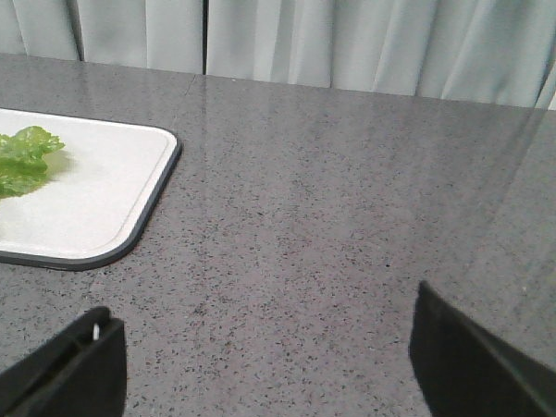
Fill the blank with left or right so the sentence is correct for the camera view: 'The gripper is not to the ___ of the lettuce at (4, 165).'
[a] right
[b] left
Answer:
[b] left
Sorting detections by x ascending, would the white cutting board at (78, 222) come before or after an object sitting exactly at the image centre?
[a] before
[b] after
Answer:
[a] before
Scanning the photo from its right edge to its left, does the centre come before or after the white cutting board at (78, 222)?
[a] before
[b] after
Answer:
[a] before
